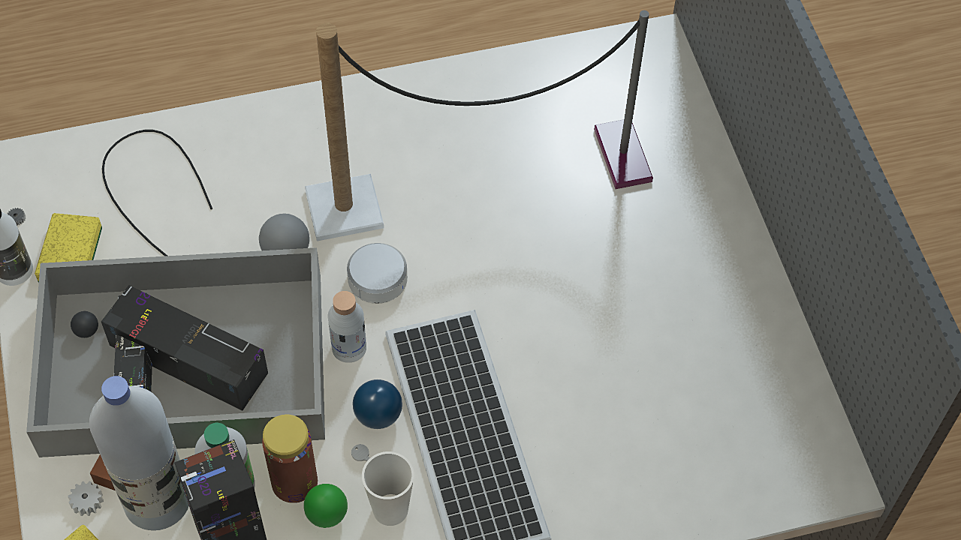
1. Camera distance of the spot at pixel (7, 219)? (Unit: m)
2.18 m
2. Depth check: which is nearer the camera, the jar at (289, 457) or the gear at (17, 215)?
The jar
3. Distance of the cup at (388, 482) from the lens? (Unit: m)
2.08 m
4. More than 1.1 m between the camera and the bottle at (347, 328)? (yes/no)
Yes
5. the camera and the spot at pixel (633, 76) more than 4 m apart? (yes/no)
No
6. Which is nearer to the camera, would you say: the spot at pixel (856, 298) or the spot at pixel (670, 151)?
The spot at pixel (856, 298)
